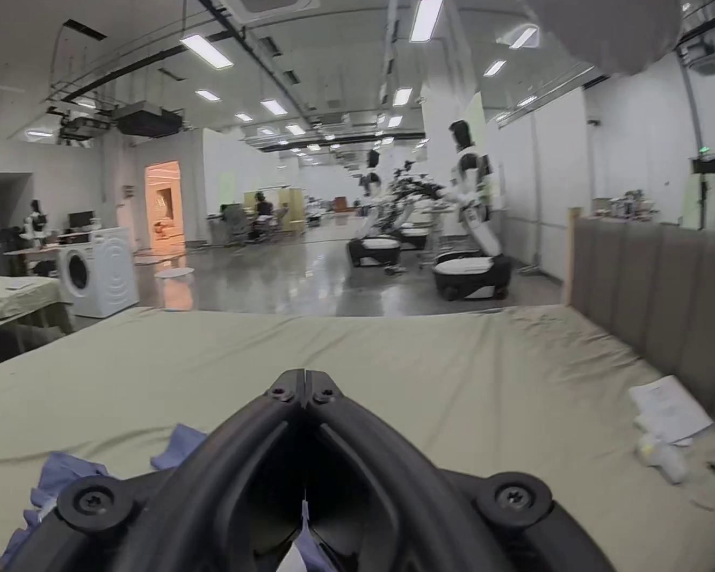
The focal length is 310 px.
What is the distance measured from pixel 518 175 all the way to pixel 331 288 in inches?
109.31

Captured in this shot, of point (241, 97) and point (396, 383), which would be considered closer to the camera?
point (396, 383)

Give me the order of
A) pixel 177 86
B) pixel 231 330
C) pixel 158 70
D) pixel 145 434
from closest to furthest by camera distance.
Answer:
pixel 145 434 < pixel 231 330 < pixel 158 70 < pixel 177 86

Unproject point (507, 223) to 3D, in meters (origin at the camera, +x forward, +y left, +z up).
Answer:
(4.021, -2.162, 0.811)

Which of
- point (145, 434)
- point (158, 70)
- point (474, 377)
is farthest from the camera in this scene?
point (158, 70)

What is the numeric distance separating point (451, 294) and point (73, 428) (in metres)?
2.69

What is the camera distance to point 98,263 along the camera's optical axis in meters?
2.09

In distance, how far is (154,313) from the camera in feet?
3.87

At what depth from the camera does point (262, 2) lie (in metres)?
2.27

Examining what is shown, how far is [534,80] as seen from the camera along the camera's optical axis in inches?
272.70

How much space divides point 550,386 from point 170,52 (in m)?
5.92

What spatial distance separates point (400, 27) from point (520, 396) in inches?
302.39

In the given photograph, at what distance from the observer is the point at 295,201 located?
786.3cm

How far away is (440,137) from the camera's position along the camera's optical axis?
574.0 cm

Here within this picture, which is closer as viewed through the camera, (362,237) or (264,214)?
(362,237)

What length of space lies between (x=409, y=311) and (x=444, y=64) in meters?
5.68

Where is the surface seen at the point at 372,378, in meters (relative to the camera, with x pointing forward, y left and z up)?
(0.746, -0.042, -0.231)

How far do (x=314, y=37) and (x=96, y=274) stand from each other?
23.556 ft

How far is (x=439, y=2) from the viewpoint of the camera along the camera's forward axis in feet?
8.89

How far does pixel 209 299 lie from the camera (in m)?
3.16

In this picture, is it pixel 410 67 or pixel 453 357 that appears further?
pixel 410 67

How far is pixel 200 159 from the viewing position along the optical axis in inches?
255.54

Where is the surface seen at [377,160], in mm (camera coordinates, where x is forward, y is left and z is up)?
(3967, -321, 1705)
